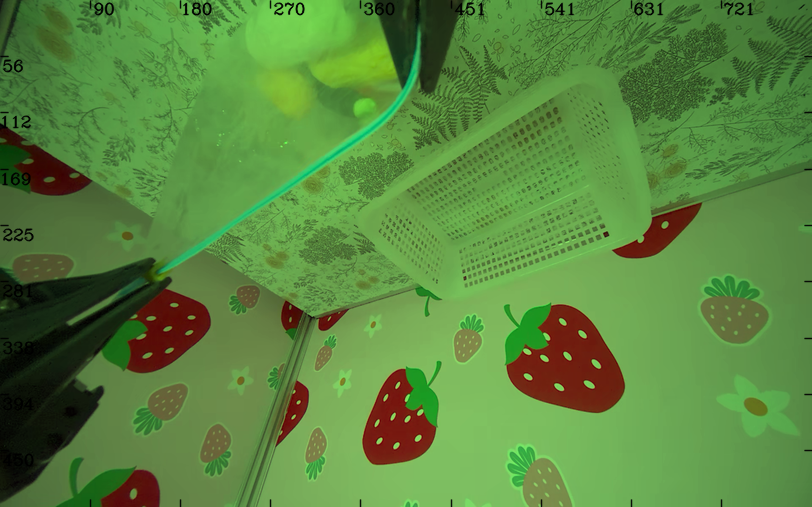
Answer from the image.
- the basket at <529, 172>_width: 14 inches
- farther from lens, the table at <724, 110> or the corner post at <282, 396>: the corner post
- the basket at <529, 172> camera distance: 18 inches
